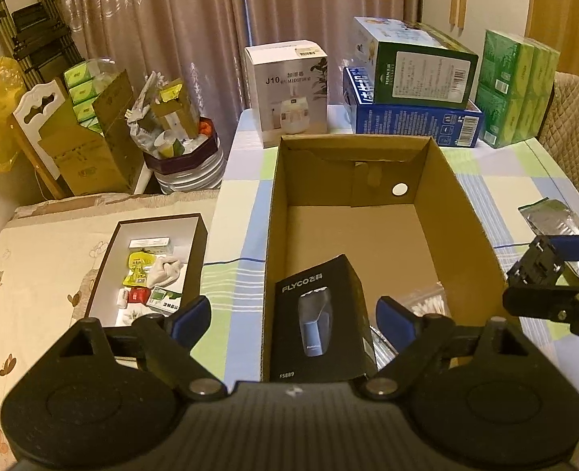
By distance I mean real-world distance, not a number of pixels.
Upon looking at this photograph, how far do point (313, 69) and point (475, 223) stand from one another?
378 millimetres

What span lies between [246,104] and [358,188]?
1.300 metres

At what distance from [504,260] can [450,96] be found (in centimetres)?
32.4

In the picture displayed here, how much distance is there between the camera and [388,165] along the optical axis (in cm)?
39.9

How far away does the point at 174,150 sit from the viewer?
98.1 cm

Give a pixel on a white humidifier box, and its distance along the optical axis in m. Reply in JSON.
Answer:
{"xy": [288, 93], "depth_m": 0.499}

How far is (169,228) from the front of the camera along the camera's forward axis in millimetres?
737

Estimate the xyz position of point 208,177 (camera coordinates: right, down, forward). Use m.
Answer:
(-0.306, -0.217, 1.089)

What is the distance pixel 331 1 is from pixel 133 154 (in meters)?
1.146

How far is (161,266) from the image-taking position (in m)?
0.714

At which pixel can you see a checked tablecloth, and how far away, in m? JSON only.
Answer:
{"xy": [544, 182], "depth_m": 0.479}

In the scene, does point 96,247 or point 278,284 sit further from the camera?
point 96,247

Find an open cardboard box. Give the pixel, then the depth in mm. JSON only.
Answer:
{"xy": [455, 214], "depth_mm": 312}

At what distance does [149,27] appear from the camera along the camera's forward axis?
1128mm

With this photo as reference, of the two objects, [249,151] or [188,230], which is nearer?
[249,151]

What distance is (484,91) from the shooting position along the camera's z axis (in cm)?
50.7

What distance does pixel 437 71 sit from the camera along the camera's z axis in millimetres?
437

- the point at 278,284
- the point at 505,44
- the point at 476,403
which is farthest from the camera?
the point at 505,44

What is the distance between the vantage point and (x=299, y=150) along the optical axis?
0.391 meters

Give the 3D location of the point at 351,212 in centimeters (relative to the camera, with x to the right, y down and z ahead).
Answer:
(9.5, -3.4, 45.4)

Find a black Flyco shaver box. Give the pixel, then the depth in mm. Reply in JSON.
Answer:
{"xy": [320, 319], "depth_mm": 240}
